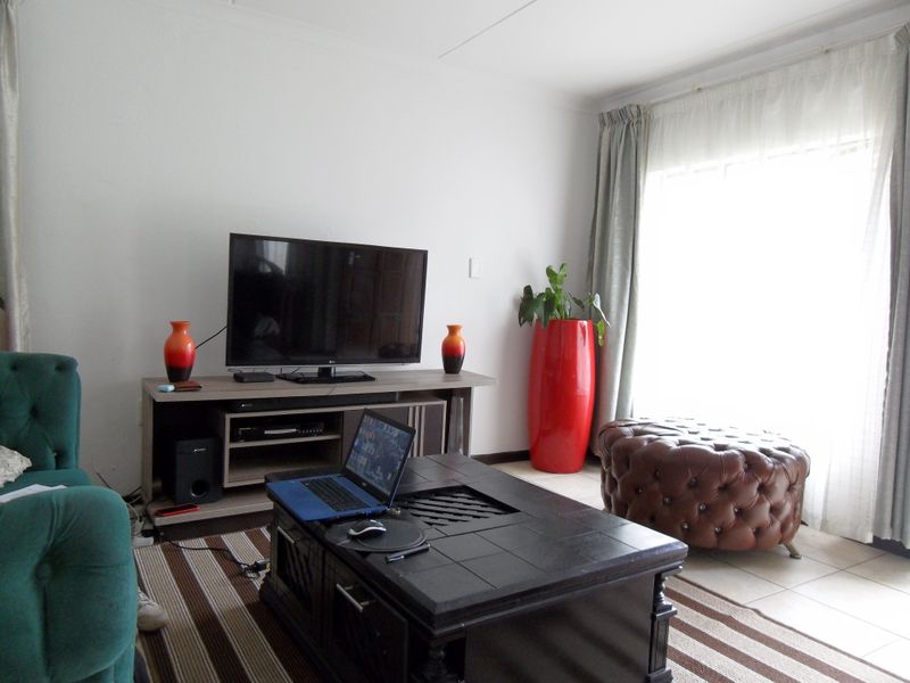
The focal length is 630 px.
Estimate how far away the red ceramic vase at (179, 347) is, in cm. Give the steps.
Edge pixels: (179, 320), (179, 383)
Physical size ≈ 29.7 cm
Size in the image = 383 − 320 = 63 px
Depth = focal length × physical size / size in the image = 630 × 29.7 / 63 = 297.0 cm
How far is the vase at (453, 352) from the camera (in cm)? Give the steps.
Edge pixels: (453, 324), (453, 374)
Physical size ≈ 30.4 cm
Size in the image = 374 − 324 = 50 px
Depth = focal length × physical size / size in the image = 630 × 30.4 / 50 = 383.0 cm
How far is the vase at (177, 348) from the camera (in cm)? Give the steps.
Edge pixels: (179, 320), (179, 383)
Physical size ≈ 29.7 cm
Size in the image = 383 − 320 = 63 px
Depth = focal length × physical size / size in the image = 630 × 29.7 / 63 = 297.0 cm
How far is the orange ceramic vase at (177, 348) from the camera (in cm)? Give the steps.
Edge pixels: (179, 320), (179, 383)
Physical size ≈ 29.7 cm
Size in the image = 383 − 320 = 63 px
Depth = focal length × physical size / size in the image = 630 × 29.7 / 63 = 297.0 cm
